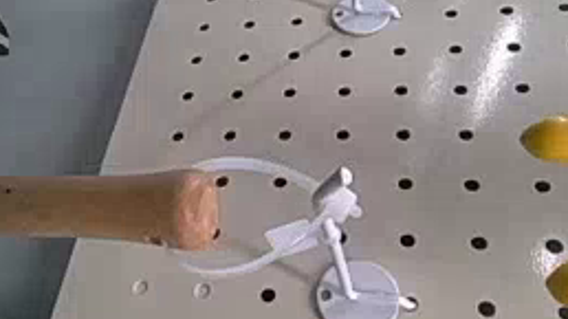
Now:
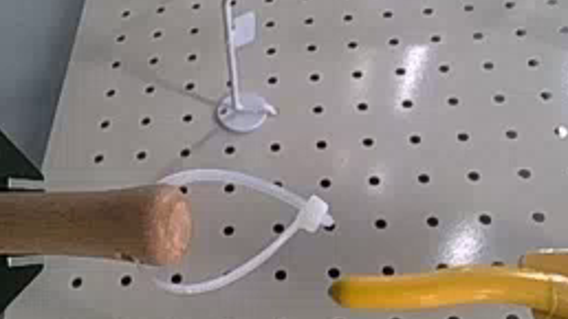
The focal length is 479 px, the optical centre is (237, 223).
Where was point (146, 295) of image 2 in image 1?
[244, 198]
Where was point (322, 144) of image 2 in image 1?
[456, 48]
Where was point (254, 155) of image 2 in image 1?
[373, 58]
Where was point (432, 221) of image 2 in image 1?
out of view
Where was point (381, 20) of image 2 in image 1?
out of view
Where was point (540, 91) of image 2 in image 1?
out of view
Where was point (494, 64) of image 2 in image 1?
out of view
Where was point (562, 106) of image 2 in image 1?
out of view
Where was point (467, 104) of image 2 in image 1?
out of view
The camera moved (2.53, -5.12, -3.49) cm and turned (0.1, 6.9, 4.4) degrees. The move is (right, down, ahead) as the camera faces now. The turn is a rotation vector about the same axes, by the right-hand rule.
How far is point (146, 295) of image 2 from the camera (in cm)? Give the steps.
Same point in image 1: (244, 198)
Lens distortion: small
With the camera's turn undone = (244, 198) rotated by (-0.1, -6.9, -4.4) degrees = (184, 200)
Disparity in y = 200 − 295 = -95 px
Pixels from centre = 200 − 223 = -23 px
Depth = (focal length × move down − pixels from centre × move ahead) / disparity = (479 × (-5.12) − (-23) × (-3.49)) / (-95) = (-2452.48 − 80.27) / (-95) = -2532.75 / (-95) = 26.7 cm
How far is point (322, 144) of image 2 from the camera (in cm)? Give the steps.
Same point in image 1: (456, 48)
Lens distortion: small
With the camera's turn undone = (456, 48) rotated by (-0.1, -6.9, -4.4) degrees = (376, 43)
Disparity in y = 43 − 144 = -101 px
Pixels from centre = 43 − 223 = -180 px
Depth = (focal length × move down − pixels from centre × move ahead) / disparity = (479 × (-5.12) − (-180) × (-3.49)) / (-101) = (-2452.48 − 628.2) / (-101) = -3080.68 / (-101) = 30.5 cm
